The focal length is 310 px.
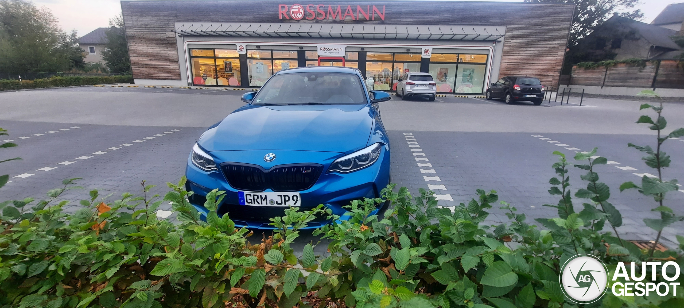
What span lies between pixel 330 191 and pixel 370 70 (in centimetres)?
2300

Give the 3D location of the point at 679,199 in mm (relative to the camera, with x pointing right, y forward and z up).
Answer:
(4394, 4004, -589)

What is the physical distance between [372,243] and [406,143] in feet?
20.5

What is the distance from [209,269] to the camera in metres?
1.17

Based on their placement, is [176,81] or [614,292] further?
[176,81]

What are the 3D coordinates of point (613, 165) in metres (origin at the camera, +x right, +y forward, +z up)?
(5.06, 5.73, -0.21)

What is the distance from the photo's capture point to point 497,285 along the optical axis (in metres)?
0.94

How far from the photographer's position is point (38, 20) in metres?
36.0

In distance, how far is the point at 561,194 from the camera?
4.45ft

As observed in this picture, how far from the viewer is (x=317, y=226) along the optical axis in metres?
2.62

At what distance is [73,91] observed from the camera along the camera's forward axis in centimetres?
2112

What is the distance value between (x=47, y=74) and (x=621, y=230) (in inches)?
1690

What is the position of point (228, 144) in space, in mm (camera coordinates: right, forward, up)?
(-1043, 2814, 89)

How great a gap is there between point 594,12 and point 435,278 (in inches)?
2050

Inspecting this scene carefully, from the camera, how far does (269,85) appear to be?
472cm

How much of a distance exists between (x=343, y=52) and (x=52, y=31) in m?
37.3

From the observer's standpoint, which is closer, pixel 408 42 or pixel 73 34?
pixel 408 42

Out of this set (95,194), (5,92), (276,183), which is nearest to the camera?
(95,194)

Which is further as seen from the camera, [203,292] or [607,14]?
[607,14]

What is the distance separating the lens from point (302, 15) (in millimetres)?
23297

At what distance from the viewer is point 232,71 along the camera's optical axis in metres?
25.4

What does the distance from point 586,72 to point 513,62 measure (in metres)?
10.6

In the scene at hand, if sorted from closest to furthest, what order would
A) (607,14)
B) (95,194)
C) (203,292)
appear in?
(203,292), (95,194), (607,14)
